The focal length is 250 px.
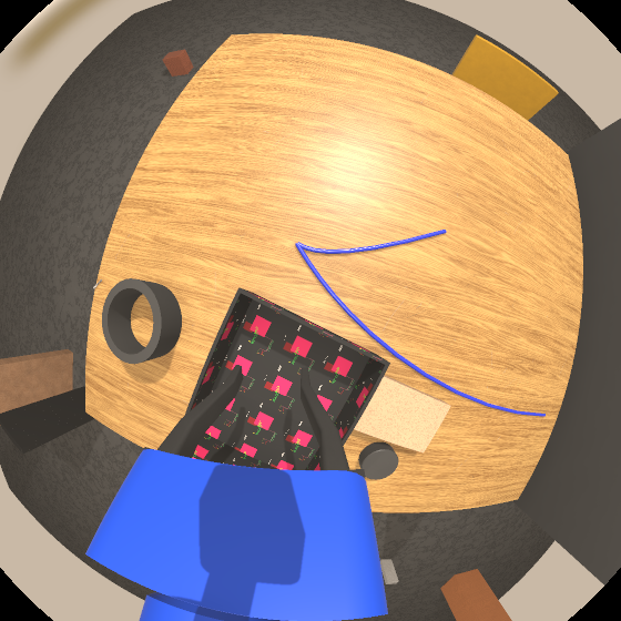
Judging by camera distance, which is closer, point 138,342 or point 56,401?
point 138,342

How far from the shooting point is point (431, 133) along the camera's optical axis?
28.7 cm

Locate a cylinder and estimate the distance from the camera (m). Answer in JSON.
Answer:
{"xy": [378, 460], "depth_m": 0.260}

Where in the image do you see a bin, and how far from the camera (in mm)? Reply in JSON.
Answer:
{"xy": [274, 386], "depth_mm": 279}

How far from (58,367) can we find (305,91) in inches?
78.44

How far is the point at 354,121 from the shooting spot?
286mm

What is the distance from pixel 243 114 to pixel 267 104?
4.0cm

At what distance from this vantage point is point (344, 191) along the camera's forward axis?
0.285 metres

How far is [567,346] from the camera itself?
11.25 inches

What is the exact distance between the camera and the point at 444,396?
0.930 feet

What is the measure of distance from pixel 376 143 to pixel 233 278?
266 mm

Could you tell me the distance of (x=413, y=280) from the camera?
11.20 inches

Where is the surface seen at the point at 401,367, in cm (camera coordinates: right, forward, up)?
(11.0, 28.3, -6.9)

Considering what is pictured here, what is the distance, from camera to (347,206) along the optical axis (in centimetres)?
28.5

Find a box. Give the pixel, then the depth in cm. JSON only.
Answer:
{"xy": [403, 415], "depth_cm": 26.2}

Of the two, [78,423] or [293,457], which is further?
[78,423]

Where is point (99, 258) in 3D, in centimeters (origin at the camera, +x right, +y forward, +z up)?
(-137.8, 120.4, 33.6)

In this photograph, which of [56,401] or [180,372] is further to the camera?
[56,401]

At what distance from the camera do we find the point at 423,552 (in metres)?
1.200

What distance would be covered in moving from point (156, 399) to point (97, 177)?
2.013m
